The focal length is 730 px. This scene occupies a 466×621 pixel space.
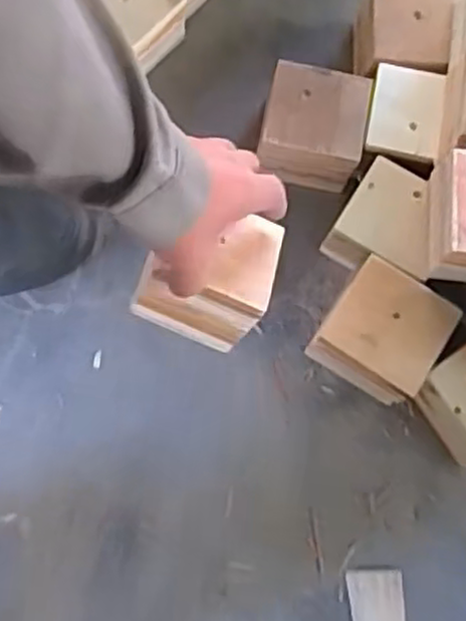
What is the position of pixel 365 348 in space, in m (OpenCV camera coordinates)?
(0.112, 0.031, 0.645)

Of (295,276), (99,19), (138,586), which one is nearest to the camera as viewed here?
(99,19)

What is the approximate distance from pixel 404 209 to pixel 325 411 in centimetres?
20.0

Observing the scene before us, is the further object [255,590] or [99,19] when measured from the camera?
[255,590]

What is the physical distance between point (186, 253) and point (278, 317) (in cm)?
23.0

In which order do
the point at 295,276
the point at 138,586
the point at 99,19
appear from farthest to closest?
the point at 295,276, the point at 138,586, the point at 99,19

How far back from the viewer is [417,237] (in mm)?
678

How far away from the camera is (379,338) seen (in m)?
0.645

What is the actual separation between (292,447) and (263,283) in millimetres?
175

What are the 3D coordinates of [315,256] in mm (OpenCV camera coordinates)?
(81, -55, 736)

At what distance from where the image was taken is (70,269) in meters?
0.692

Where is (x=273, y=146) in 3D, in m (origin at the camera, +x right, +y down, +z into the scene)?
(0.037, -0.154, 0.682)

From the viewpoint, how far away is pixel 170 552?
25.74 inches

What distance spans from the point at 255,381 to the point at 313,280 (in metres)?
0.118

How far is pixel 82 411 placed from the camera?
67.2cm

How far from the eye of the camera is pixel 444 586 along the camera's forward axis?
0.686 meters

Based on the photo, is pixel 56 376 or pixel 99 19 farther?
pixel 56 376

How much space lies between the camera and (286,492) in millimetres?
673

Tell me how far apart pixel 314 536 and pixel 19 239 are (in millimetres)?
373

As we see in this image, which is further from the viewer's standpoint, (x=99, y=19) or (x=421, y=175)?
(x=421, y=175)

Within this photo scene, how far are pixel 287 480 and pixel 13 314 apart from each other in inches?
11.61

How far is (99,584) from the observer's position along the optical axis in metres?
0.643

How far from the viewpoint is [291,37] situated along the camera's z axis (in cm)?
77.8
